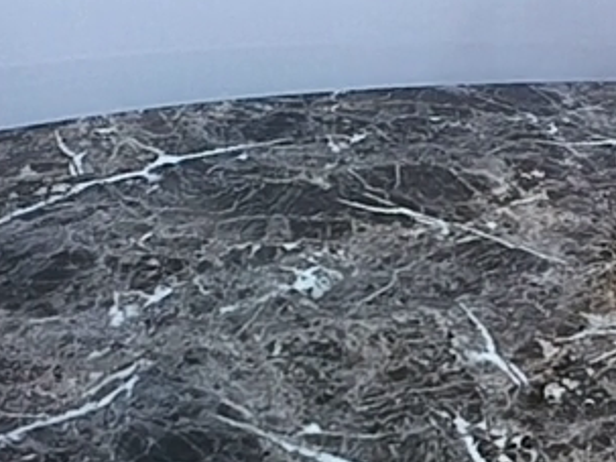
(1) How much farther from the camera is point (208, 133) than point (72, 436) (cm)?
Solution: 25
(2) How far away does point (204, 395) sit from the point where this was shot (cm)?
Solution: 34
(3) Can you tell if point (523, 194) is more than 90 cm away from the camera?
Solution: No
(4) What is the depth value of point (200, 90) (cm)?
Solution: 62
(5) Report the point-to-point distance between point (72, 436) and point (204, 395). Report lengths in cm.
Solution: 7
(6) Pick the farther one: point (509, 98) or point (604, 406).
Solution: point (509, 98)
(7) Please estimate how far point (208, 133) lies from point (200, 90). Report lengths in cm.
Solution: 9
